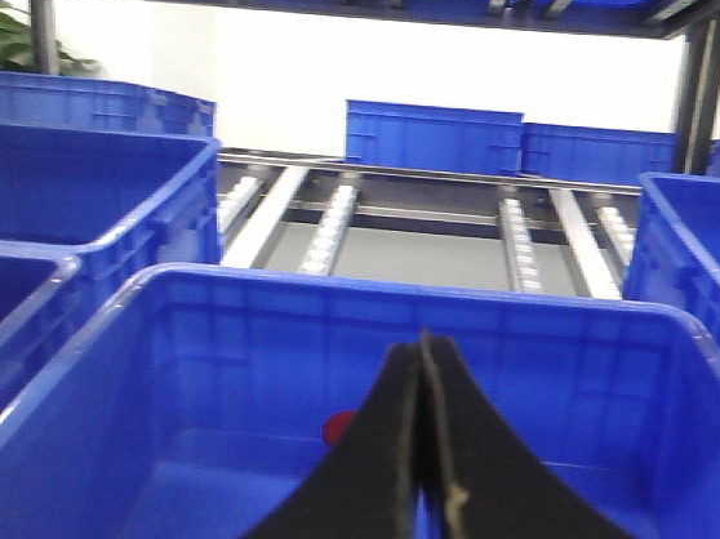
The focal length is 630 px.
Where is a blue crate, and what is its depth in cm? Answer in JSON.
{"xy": [389, 133], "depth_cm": 152.8}
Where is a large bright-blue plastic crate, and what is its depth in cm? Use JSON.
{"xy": [173, 423], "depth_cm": 54.2}
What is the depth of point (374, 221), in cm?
116.0
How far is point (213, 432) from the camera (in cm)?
55.7
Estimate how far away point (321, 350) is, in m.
0.517
